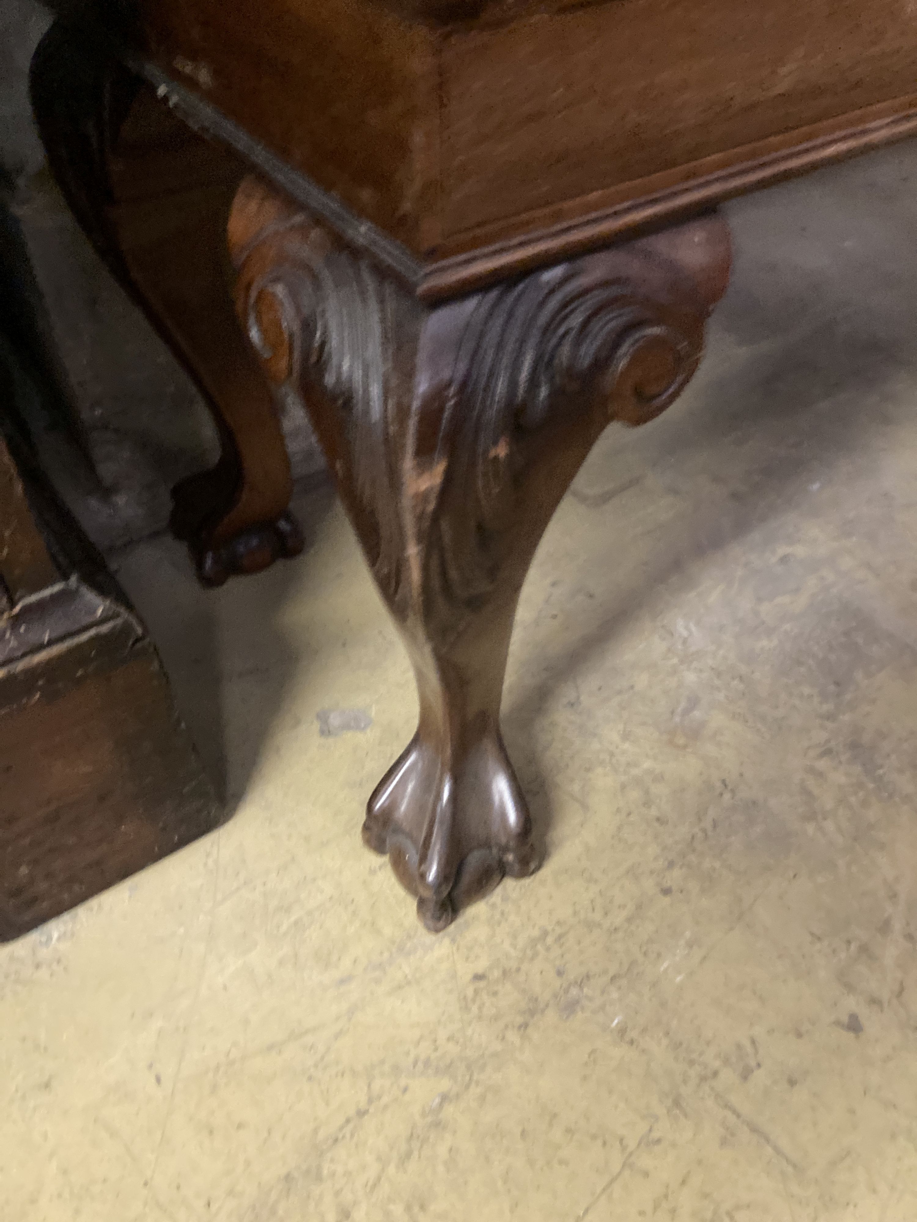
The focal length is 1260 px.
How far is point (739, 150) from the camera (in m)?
0.53
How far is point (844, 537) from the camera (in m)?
1.05
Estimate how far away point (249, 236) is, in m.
0.58
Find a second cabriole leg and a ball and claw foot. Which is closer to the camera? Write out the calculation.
Second cabriole leg: at (462, 473), depth ≈ 53.8 cm
Ball and claw foot: at (451, 829), depth ≈ 76.4 cm
Compare the depths: 53.8 < 76.4
Closer: second cabriole leg
